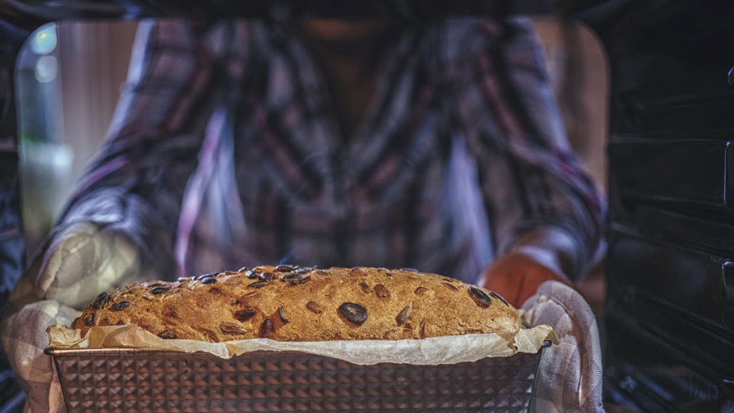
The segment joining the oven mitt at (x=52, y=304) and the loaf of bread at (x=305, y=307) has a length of 0.166 m.
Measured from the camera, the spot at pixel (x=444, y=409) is 0.563 m away.
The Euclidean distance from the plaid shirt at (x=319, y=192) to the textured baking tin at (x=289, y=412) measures 0.502 m.
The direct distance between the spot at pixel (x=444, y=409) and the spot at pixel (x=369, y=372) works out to 0.051 m.
